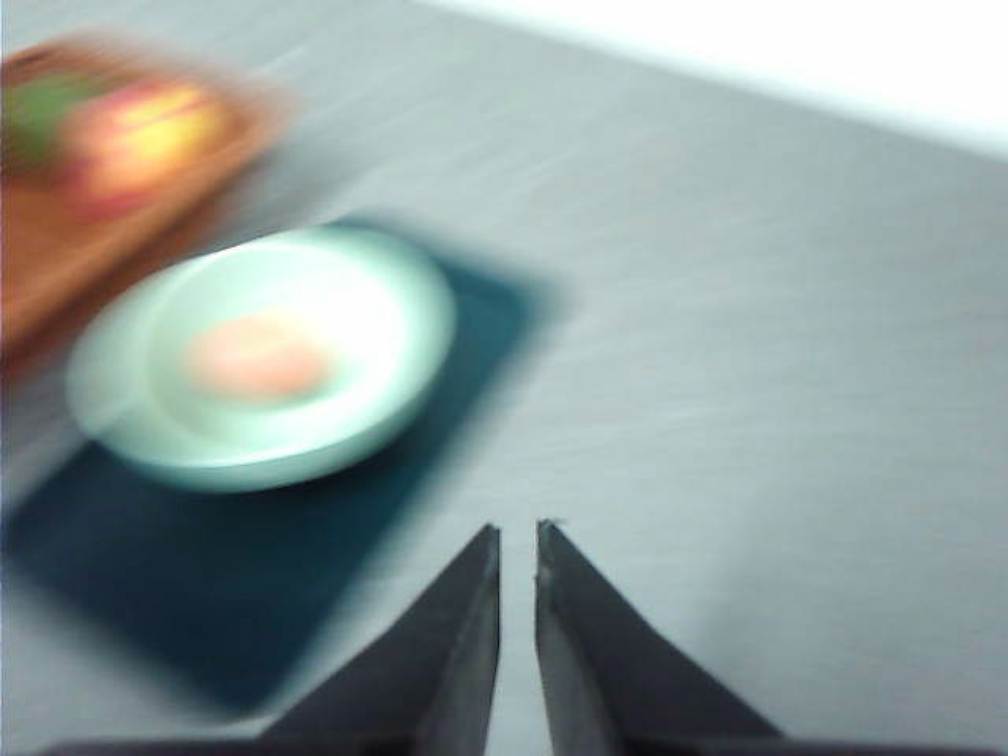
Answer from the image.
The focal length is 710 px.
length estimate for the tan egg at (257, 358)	6.2 centimeters.
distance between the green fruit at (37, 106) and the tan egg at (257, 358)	21.8 centimeters.
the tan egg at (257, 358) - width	4.4 centimeters.
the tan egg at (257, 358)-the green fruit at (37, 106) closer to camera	The tan egg.
